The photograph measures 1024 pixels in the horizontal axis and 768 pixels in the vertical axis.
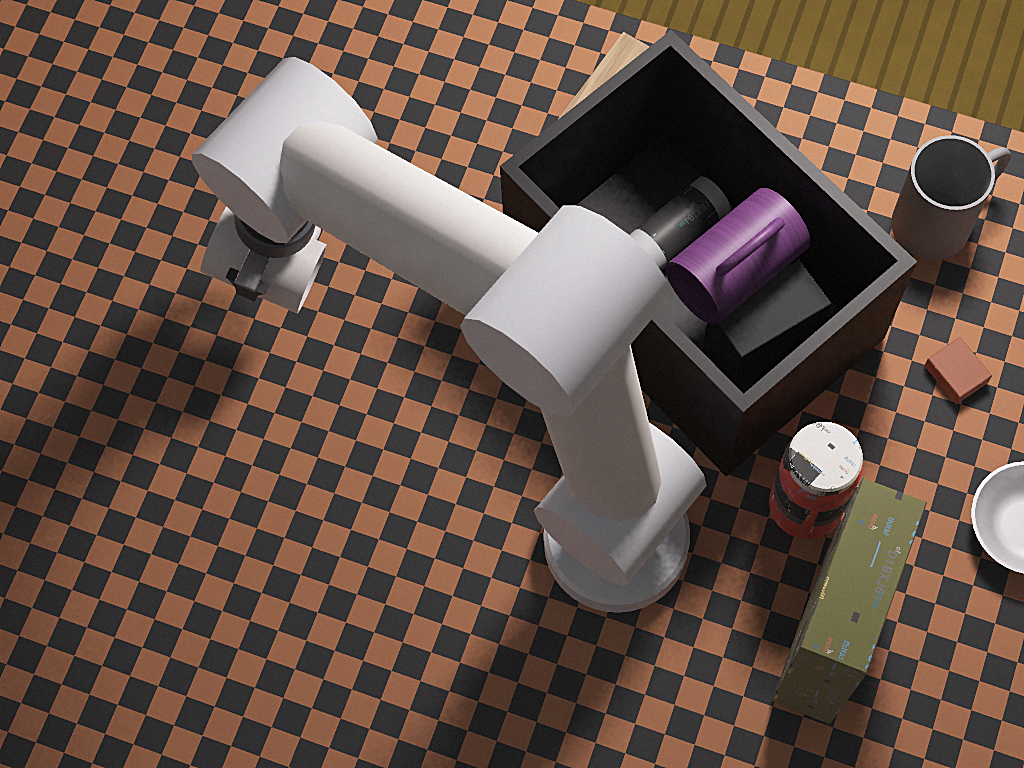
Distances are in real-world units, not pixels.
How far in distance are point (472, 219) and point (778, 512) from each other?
48.5cm

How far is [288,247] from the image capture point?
5.103 feet

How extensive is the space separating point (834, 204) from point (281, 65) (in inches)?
19.08

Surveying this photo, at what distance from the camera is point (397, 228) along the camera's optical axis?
130.9 centimetres

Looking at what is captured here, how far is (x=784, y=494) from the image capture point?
5.189 ft

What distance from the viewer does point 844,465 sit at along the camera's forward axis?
153.3 centimetres

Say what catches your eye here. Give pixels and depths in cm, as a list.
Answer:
- box (767,326): 162.1 cm
- mug (949,184): 174.8 cm

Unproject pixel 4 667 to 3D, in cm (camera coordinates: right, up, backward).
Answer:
(-44.2, -24.7, -163.1)

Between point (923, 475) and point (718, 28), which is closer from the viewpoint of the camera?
point (923, 475)

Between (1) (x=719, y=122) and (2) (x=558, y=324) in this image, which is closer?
(2) (x=558, y=324)

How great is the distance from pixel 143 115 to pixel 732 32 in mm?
1270

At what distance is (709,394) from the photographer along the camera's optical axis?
155.7 centimetres

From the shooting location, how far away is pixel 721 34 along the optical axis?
2.849m

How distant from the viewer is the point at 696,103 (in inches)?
66.06

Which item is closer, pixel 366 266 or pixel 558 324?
pixel 558 324

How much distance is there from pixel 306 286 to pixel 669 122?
15.47 inches

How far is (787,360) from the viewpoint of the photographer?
1532 mm

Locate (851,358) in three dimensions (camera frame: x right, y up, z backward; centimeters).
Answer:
(30.4, 2.3, -167.8)
